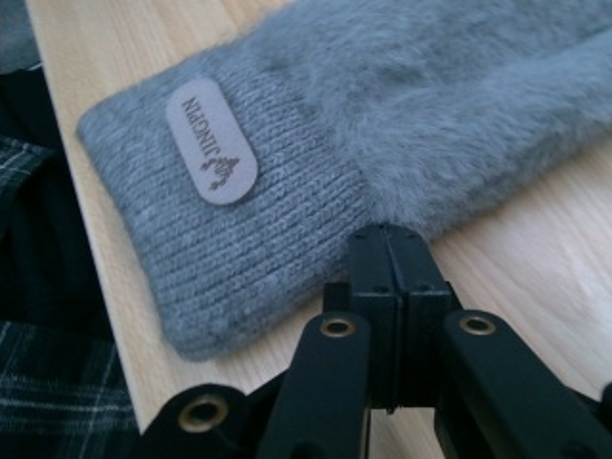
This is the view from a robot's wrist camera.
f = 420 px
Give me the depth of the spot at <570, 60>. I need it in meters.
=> About 0.116 m from the camera.
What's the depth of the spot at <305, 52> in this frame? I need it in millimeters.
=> I'd estimate 142 mm.
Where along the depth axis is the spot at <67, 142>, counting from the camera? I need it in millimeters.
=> Roughly 169 mm.
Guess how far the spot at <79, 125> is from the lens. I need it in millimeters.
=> Roughly 166 mm from the viewpoint.
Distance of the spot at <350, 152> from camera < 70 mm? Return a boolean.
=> false
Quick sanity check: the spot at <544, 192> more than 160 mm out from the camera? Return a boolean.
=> false
